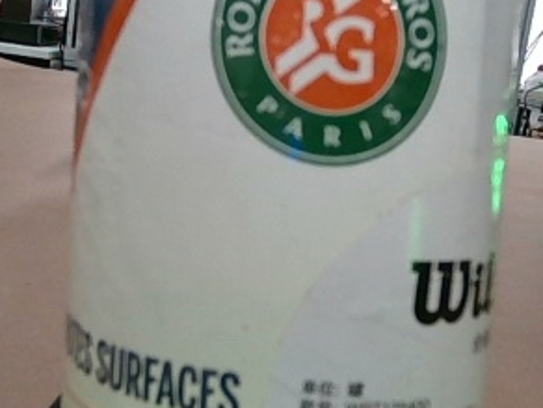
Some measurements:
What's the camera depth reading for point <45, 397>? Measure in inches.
9.6
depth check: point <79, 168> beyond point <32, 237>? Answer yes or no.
No.
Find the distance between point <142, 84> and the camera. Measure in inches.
3.5
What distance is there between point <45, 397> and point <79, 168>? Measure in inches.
6.4
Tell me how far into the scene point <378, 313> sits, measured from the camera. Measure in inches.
3.6
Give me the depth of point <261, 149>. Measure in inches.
3.4
